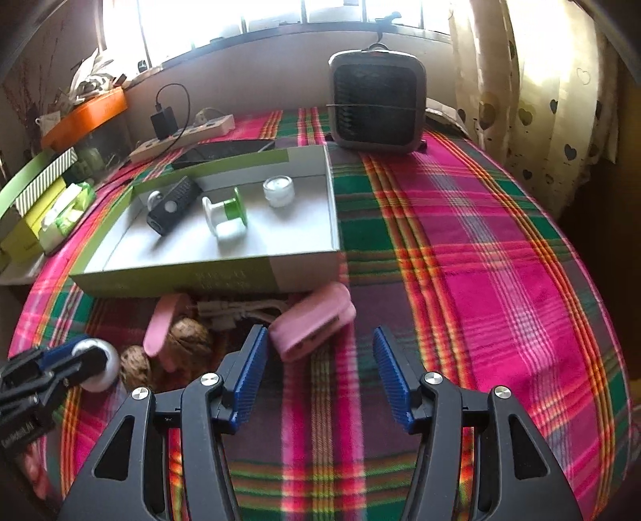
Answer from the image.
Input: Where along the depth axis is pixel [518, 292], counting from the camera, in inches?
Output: ~5.4 inches
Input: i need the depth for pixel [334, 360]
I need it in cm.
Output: ~12.7 centimeters
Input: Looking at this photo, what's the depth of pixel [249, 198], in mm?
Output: ~229 millimeters
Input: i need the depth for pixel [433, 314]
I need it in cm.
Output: ~13.8 centimeters
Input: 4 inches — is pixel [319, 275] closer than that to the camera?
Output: no
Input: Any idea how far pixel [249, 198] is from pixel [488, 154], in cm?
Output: ~36.0 centimeters
